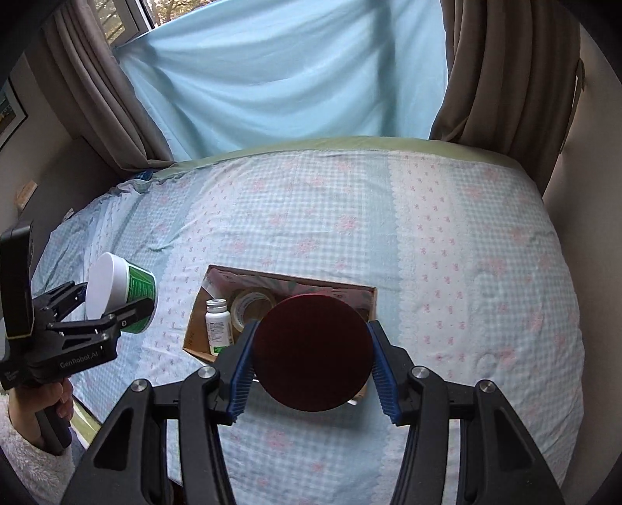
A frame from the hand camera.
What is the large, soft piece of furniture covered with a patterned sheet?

A bed

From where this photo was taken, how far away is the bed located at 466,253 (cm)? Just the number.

40.7

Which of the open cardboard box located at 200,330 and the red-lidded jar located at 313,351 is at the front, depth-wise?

red-lidded jar

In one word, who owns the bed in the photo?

Unknown

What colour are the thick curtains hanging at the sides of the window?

The curtains are greyish brown.

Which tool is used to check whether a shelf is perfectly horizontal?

A spirit level

